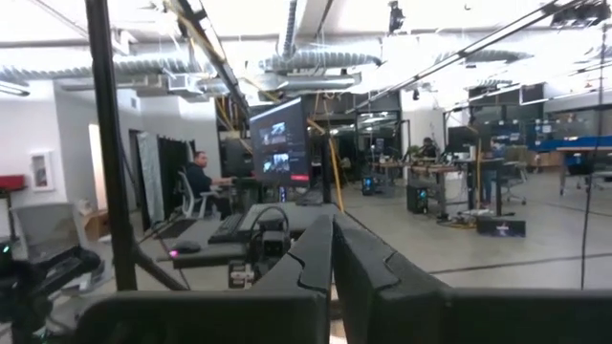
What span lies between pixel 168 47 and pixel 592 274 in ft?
17.578

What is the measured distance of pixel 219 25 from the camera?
4.146m

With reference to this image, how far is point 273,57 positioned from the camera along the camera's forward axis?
180.22 inches

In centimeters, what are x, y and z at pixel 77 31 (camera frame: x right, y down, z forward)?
(-275.5, -175.0, 376.8)

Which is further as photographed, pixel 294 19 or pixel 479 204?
pixel 479 204

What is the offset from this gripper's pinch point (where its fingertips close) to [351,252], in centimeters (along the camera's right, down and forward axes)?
(0.2, 0.1, -3.1)

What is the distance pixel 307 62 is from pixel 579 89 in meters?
4.316

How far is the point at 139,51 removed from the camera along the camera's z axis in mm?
4225

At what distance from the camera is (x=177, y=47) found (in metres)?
4.232

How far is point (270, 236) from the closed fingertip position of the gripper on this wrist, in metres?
0.561

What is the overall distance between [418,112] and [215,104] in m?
3.656

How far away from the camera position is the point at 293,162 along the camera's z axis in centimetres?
128.3

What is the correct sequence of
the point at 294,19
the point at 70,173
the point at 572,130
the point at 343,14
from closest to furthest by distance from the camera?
the point at 294,19 → the point at 343,14 → the point at 70,173 → the point at 572,130

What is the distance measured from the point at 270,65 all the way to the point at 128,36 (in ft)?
6.388

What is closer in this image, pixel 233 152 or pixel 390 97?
pixel 233 152

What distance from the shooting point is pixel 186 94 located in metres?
5.273

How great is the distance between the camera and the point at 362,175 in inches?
239.29

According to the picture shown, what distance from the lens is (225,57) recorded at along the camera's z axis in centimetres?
296.8

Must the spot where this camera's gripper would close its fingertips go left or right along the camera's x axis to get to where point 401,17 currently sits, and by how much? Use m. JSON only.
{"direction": "right", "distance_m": 1.251}

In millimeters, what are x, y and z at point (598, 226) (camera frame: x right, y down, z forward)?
(3694, 667, 3844)

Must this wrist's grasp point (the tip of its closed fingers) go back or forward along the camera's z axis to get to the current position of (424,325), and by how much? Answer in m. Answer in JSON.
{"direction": "back", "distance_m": 0.067}

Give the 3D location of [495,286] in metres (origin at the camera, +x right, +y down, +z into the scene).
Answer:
(1.666, 0.971, 2.653)

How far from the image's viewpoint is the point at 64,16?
3562 millimetres

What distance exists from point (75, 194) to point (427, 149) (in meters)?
5.670

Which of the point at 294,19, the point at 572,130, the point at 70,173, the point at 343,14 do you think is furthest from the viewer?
the point at 572,130

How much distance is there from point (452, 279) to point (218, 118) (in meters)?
4.301

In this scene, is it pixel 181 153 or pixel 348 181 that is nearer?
pixel 181 153
